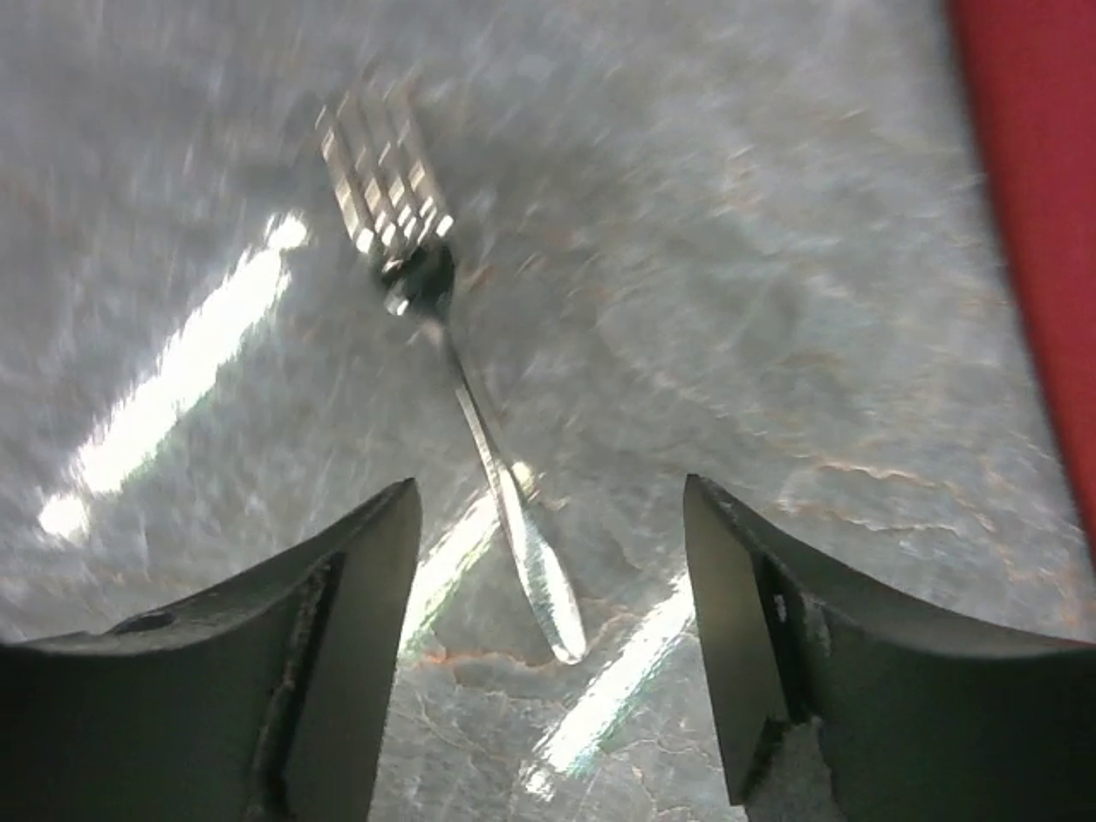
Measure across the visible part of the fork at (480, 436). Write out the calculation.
Actual size ≈ 19.8 cm
Opposite edges: (349, 91), (567, 663)
Size in the image = √((567 − 349)² + (663 − 91)²) = 612 px
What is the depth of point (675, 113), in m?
0.213
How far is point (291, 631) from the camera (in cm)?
8.0
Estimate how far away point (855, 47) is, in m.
0.226
